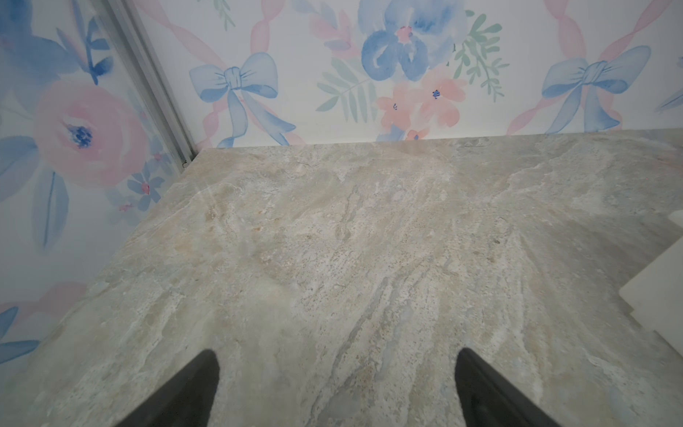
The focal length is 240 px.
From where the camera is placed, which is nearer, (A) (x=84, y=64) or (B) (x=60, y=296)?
(B) (x=60, y=296)

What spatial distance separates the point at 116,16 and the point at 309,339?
44.1cm

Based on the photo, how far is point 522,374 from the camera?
0.164m

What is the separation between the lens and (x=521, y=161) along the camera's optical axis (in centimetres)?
33.7

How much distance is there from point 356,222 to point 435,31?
290mm

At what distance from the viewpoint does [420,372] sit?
16.8cm

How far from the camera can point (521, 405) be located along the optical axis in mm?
66

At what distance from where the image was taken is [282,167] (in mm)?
361

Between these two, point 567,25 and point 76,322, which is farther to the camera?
point 567,25

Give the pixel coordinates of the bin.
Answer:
(667, 284)

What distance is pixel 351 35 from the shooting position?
356 millimetres

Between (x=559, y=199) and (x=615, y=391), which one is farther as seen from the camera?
(x=559, y=199)

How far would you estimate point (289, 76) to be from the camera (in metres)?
0.382

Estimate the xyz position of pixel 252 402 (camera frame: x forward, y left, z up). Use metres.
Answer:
(0.160, 0.059, -0.117)

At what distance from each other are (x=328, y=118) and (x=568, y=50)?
1.206 feet

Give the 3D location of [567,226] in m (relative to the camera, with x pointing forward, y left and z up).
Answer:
(0.250, -0.228, -0.013)

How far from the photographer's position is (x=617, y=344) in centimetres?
17.3

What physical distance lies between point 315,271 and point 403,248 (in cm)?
8.9
